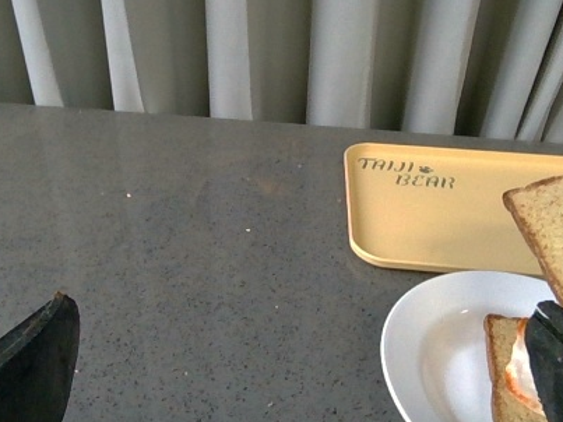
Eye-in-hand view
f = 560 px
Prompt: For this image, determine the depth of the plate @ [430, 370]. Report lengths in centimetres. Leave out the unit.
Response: 39.0

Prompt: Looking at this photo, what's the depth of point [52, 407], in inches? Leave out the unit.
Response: 3.5

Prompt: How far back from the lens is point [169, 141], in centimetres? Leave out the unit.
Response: 69.6

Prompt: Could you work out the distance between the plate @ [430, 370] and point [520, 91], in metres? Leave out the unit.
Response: 0.433

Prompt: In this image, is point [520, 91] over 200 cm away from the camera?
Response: No

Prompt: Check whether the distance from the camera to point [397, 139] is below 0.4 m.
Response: No

